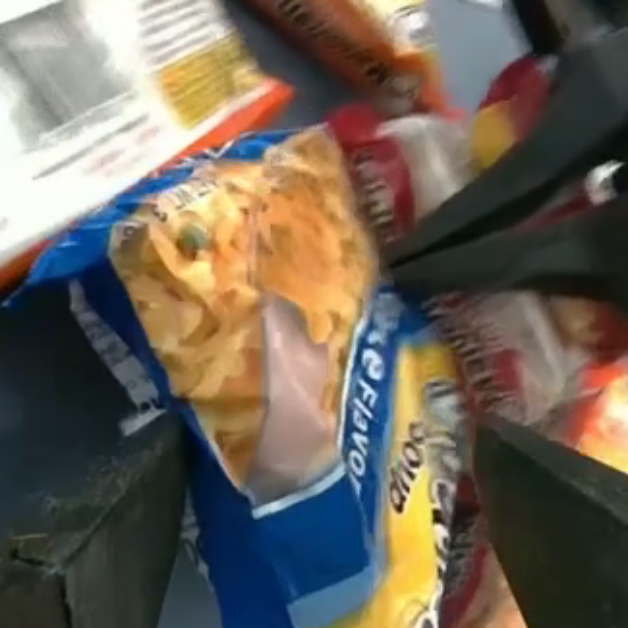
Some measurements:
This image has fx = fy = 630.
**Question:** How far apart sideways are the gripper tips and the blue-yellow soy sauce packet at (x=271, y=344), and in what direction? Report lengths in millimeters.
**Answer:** left 11mm

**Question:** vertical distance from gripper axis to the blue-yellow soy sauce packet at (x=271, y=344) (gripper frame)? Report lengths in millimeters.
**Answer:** up 15mm

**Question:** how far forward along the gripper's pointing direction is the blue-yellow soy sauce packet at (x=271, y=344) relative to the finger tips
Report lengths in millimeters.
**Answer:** approx. 6mm

